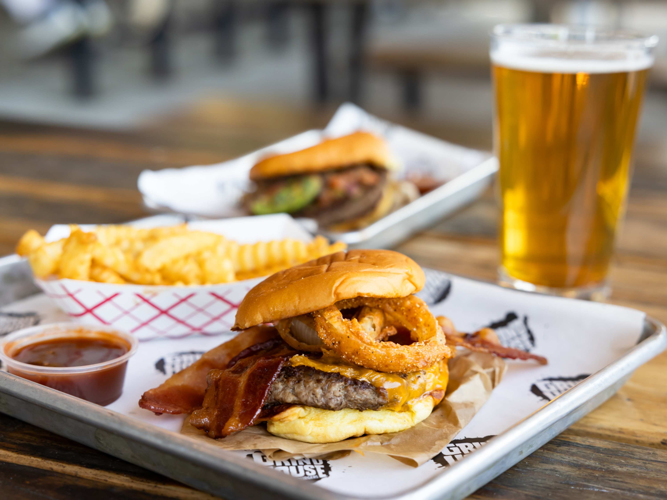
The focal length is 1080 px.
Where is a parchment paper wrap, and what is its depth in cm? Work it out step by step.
Pixel: (397, 443)
Endpoints: (183, 433), (498, 382)
Size in the image = √((498 − 183)² + (433 − 382)²) = 319 px
True size ≈ 16.6 cm
Distance = focal length × true size / size in the image = 1080 × 16.6 / 319 = 56.2 cm
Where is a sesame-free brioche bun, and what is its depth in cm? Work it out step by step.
Pixel: (329, 284)
Endpoints: (239, 306), (417, 265)
Size in the image = √((417 − 239)² + (306 − 265)²) = 183 px
True size ≈ 9.7 cm
Distance = focal length × true size / size in the image = 1080 × 9.7 / 183 = 57.2 cm
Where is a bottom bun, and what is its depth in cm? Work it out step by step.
Pixel: (346, 421)
Endpoints: (267, 429), (430, 413)
Size in the image = √((430 − 267)² + (429 − 413)²) = 164 px
True size ≈ 8.5 cm
Distance = focal length × true size / size in the image = 1080 × 8.5 / 164 = 56.0 cm
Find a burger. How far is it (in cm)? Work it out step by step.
Pixel: (331, 354)
Endpoints: (192, 415), (429, 314)
Size in the image = √((429 − 192)² + (415 − 314)²) = 258 px
True size ≈ 13.5 cm
Distance = focal length × true size / size in the image = 1080 × 13.5 / 258 = 56.5 cm
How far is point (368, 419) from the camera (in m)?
0.563
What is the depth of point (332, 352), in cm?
57.0
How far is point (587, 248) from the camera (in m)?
0.745
